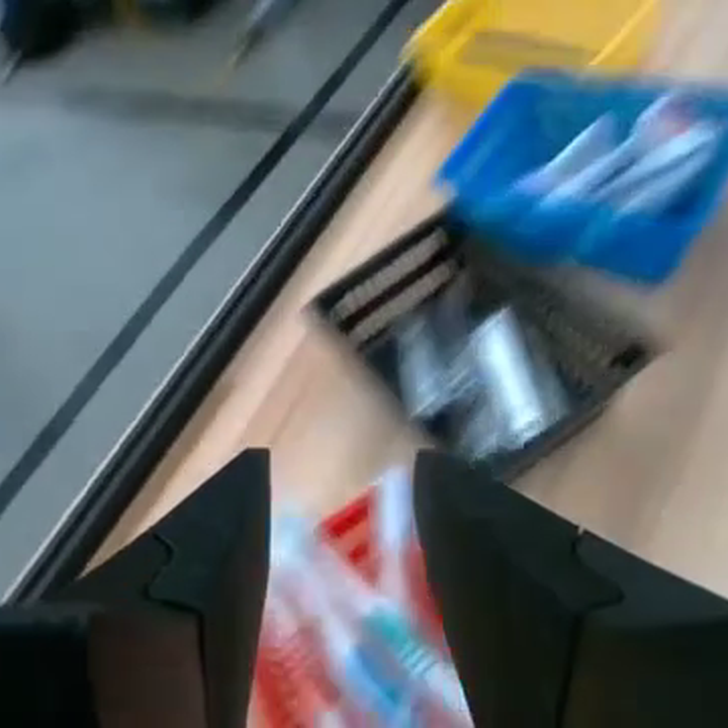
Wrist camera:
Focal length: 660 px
Q1. tool tip to the blue bin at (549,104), distance please
(Unit: centimeters)
A1. 42.1 cm

